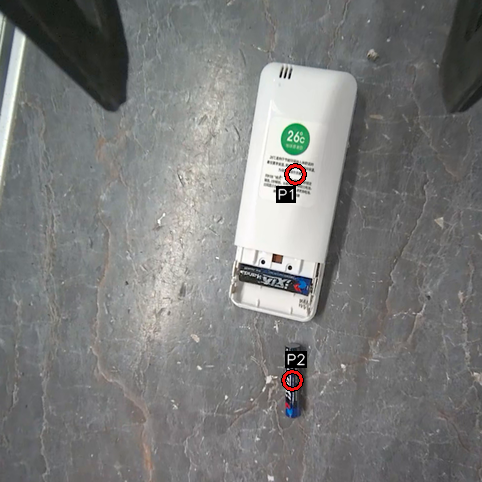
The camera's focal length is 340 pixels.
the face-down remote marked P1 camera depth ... 7.2 in
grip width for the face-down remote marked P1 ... 2.1 in
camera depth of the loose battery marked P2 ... 8.0 in
